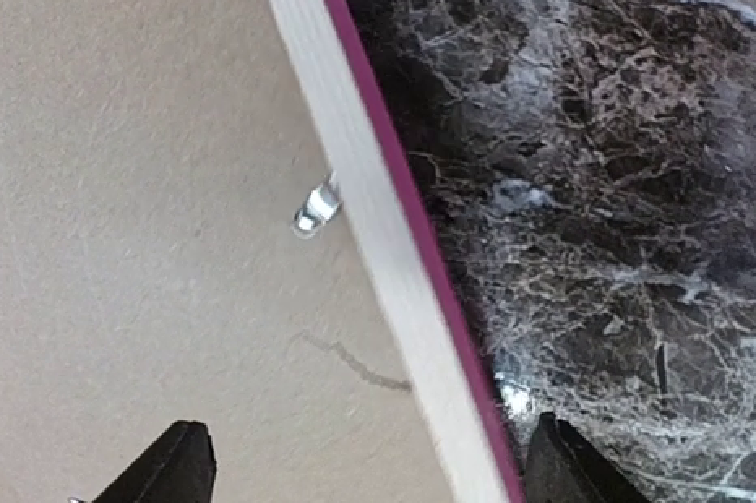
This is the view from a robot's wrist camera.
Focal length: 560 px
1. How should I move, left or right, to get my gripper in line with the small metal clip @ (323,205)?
Left
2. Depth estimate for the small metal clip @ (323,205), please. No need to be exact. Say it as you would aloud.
One hundred fifty-seven millimetres
